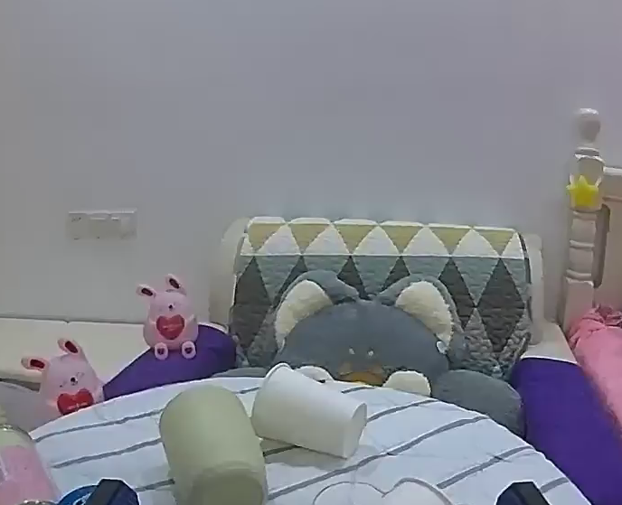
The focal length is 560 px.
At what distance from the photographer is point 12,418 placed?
1.05 meters

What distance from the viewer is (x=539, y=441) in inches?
30.30

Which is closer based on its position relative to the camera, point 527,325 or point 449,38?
point 527,325

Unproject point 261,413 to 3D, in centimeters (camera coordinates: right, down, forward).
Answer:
(-4.4, 14.0, 47.4)

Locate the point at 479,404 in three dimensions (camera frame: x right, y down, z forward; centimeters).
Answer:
(29.8, 26.1, 92.5)

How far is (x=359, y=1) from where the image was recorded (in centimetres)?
126.0

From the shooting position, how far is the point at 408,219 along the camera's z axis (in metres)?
1.34

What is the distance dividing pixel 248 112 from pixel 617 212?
927mm

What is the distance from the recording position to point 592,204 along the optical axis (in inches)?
45.49

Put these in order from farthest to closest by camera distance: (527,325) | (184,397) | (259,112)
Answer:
(259,112)
(527,325)
(184,397)

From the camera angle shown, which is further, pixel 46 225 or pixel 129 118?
pixel 46 225

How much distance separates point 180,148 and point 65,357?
80.1 cm

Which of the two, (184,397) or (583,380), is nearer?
(184,397)

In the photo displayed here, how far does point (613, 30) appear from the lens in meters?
1.13

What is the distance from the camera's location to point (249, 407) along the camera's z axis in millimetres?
559

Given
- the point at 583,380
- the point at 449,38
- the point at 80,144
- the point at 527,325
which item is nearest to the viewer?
the point at 583,380

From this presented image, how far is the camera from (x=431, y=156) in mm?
1295

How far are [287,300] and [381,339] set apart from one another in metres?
0.22

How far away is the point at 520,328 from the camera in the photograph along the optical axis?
1.10m

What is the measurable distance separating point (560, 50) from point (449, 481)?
111.6 cm

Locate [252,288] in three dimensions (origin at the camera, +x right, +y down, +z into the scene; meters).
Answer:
(-0.129, 0.079, 1.237)

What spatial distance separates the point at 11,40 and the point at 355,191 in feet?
3.89

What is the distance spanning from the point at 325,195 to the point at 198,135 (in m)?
0.37
